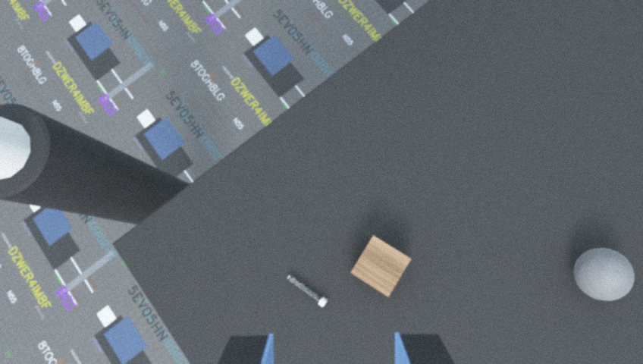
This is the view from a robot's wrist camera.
How far off is the bolt at (308,290) from the spot at (581,68)? Use a full sentence.

Between the spot at (581,68) and the bolt at (308,290), the distance is 30.7cm.

How far does the camera sit from the ball at (603,274)? Use a full sentence.

In this image, the depth of the ball at (603,274) is roughly 34.0cm.

How far is the block at (380,265) from me, looking through this camera? Use a full sentence.

The block at (380,265) has a depth from the camera of 35.9cm.

When you look at this photo, can you tell me which of the two, the spot at (60,329) or the spot at (481,278), is positioned farther away from the camera that took it? Use a full sentence.

For the spot at (60,329) versus the spot at (481,278), the deeper object is the spot at (60,329).

For this image, determine the depth of the spot at (581,68). Use a full sentence.

Looking through the camera, the spot at (581,68) is about 40.7cm away.

What's the range from the camera to the spot at (493,166)? Tell me briefly.

From the lens, the spot at (493,166) is about 39.9cm away.

